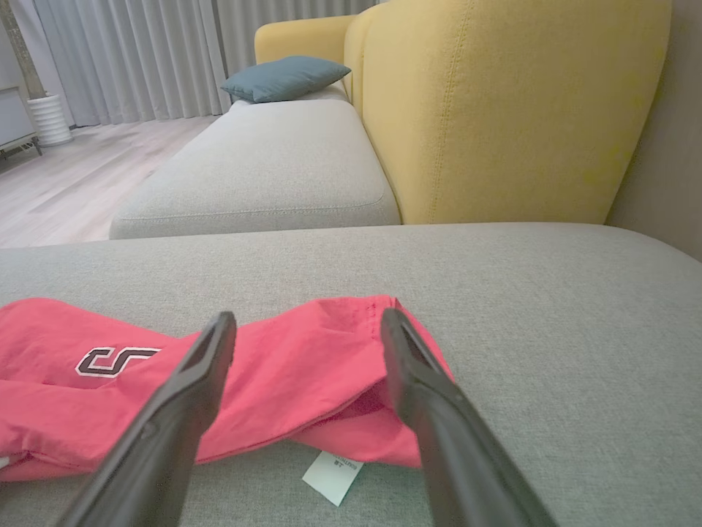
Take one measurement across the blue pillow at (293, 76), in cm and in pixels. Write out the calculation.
Real size: about 52.5 cm
Opposite edges: (231, 93), (341, 64)
Size in pixels = sqrt((341 - 231)^2 + (93 - 64)^2) = 114 px
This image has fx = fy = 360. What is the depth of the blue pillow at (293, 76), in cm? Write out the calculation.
Distance from the camera = focal length * real size / size in pixels = 360 * 52.5 / 114 = 165.8 cm
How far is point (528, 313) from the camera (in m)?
0.30
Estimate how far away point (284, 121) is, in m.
1.14
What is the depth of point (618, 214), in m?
0.55
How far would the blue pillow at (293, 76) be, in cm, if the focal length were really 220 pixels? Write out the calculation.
Distance from the camera = focal length * real size / size in pixels = 220 * 52.5 / 114 = 101.3 cm
